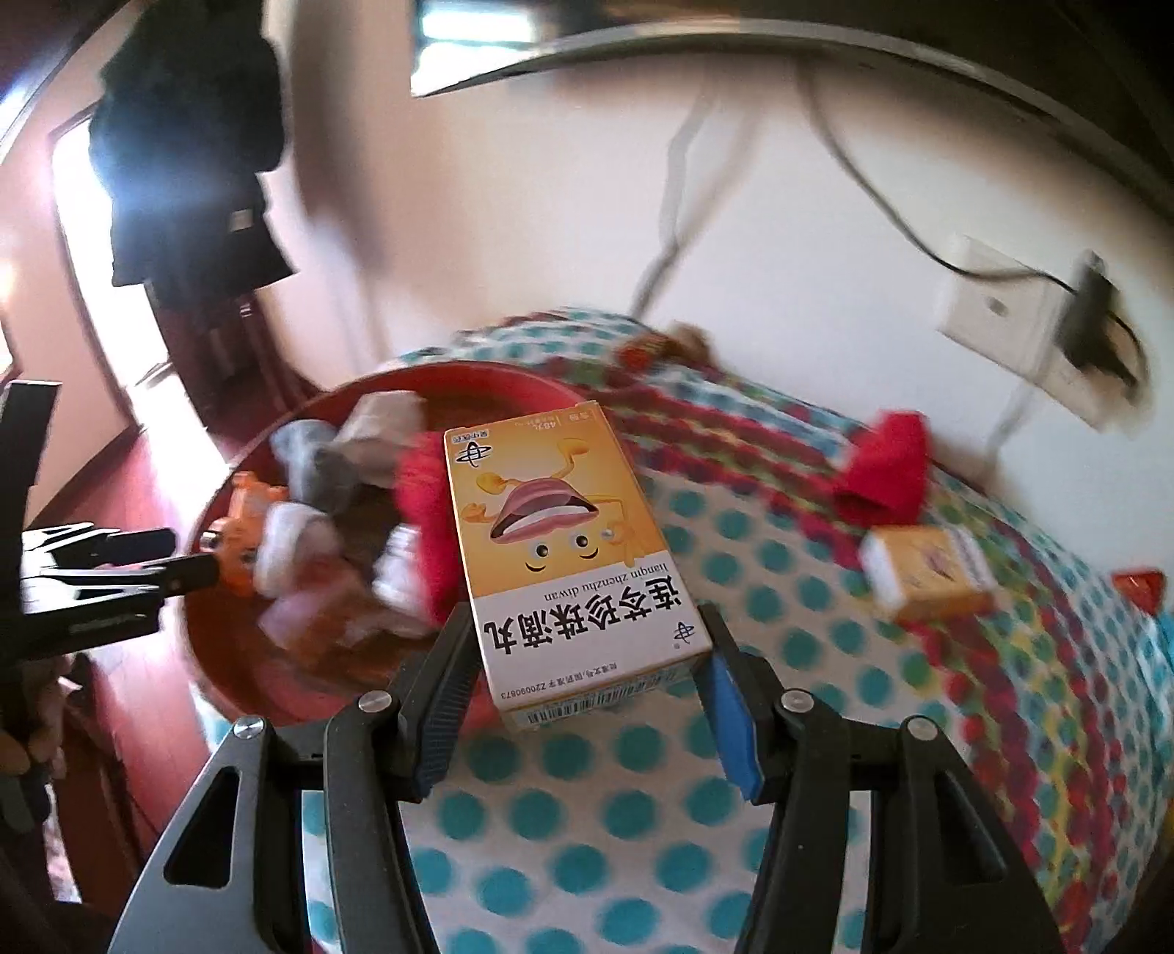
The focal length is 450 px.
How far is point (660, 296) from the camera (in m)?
0.416
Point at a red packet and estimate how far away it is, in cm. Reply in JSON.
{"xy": [885, 466], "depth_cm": 26.2}
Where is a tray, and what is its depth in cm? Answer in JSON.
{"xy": [221, 661], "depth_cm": 20.2}
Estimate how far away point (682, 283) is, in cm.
39.1
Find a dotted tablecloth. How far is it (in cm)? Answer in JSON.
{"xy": [588, 808], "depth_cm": 16.7}
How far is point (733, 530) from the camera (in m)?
0.283
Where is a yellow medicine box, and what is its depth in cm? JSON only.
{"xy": [558, 544], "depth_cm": 10.7}
